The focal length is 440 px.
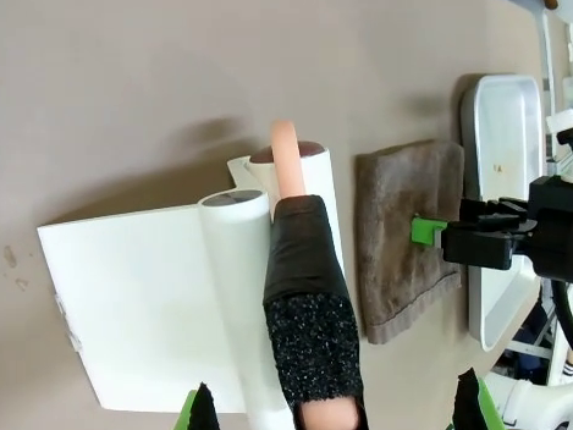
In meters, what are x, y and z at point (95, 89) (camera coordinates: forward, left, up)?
(0.198, 0.093, 0.062)

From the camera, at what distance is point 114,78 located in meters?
0.20

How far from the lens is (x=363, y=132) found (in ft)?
1.14

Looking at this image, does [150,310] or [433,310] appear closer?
[150,310]

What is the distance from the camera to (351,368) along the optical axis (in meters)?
0.11

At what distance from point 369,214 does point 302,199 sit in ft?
0.62

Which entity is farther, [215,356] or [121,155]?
[121,155]

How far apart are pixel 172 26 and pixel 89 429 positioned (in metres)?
0.22

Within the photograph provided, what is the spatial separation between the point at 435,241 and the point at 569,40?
1864 millimetres

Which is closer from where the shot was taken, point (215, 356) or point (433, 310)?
point (215, 356)

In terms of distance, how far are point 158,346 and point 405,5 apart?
0.36 meters

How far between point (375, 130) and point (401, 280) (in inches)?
5.37

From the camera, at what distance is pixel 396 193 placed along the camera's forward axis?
365mm

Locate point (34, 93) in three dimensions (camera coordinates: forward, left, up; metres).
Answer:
(0.177, 0.116, 0.058)

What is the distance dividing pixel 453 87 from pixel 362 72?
0.562 ft

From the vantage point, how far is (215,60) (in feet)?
0.81

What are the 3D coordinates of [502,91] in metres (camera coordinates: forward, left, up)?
(0.559, -0.302, 0.180)

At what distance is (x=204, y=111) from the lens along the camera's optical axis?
244 mm

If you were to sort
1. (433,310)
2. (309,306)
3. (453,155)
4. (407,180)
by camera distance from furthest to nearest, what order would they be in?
(433,310), (453,155), (407,180), (309,306)

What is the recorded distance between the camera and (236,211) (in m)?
0.15

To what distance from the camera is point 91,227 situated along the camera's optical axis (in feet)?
0.59

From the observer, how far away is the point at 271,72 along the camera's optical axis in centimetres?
27.5

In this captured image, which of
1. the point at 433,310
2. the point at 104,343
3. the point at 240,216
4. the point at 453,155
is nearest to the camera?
the point at 240,216
